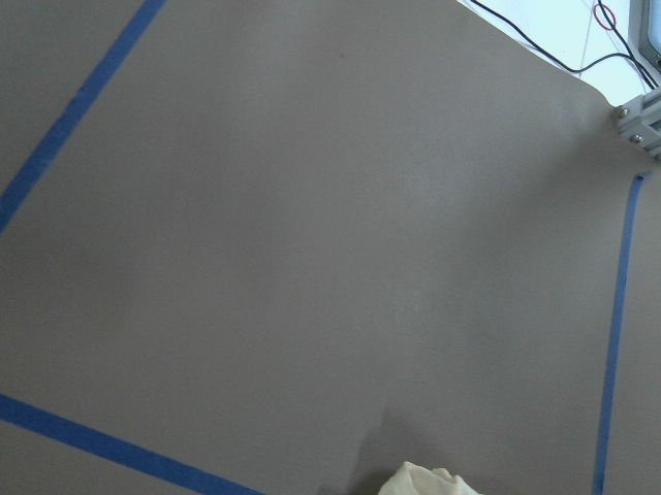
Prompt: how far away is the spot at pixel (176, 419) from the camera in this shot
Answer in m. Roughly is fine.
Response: ~0.24 m

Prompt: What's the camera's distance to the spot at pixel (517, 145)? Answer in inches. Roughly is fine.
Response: ~15 in

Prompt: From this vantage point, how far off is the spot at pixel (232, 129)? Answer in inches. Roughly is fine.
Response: ~12 in

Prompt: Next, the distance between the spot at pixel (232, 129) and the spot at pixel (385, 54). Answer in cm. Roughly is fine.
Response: ~14 cm

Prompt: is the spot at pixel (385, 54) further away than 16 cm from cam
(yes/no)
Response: yes

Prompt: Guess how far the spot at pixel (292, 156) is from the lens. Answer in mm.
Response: ~307 mm

